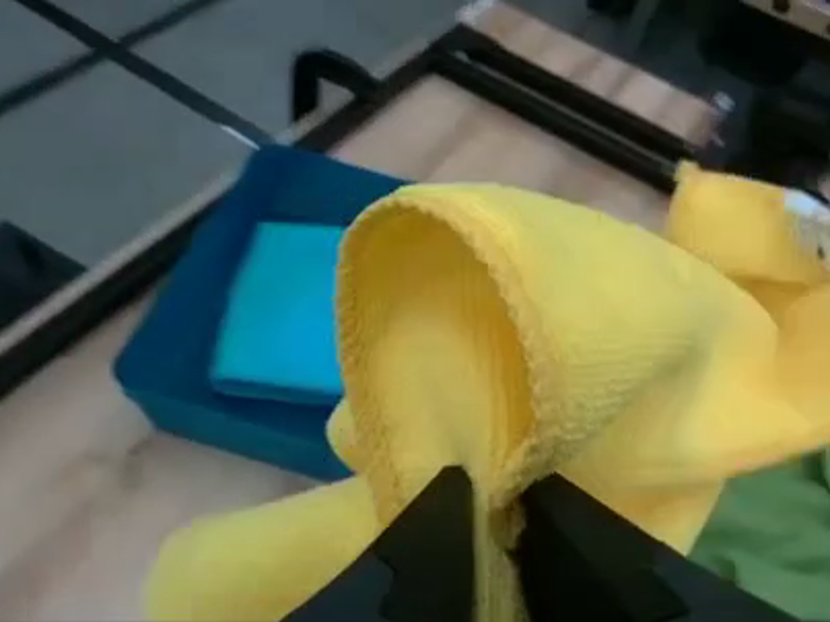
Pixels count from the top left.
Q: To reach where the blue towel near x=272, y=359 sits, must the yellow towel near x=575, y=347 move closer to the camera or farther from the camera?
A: farther
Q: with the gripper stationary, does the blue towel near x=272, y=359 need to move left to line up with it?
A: No.
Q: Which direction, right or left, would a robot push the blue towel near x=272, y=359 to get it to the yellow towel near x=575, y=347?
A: right
